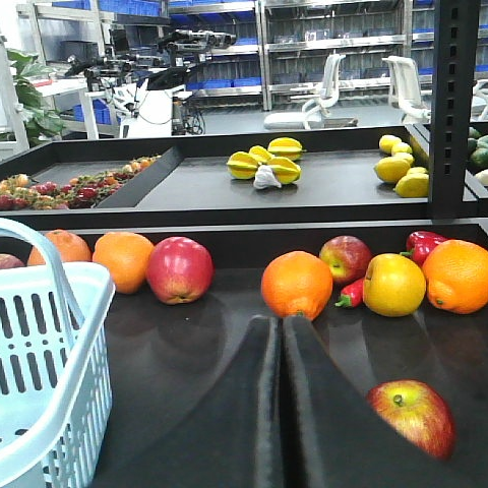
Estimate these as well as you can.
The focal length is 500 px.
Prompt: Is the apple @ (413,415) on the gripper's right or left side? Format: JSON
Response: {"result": "right"}

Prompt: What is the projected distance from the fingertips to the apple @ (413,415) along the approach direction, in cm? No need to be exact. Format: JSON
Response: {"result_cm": 22}

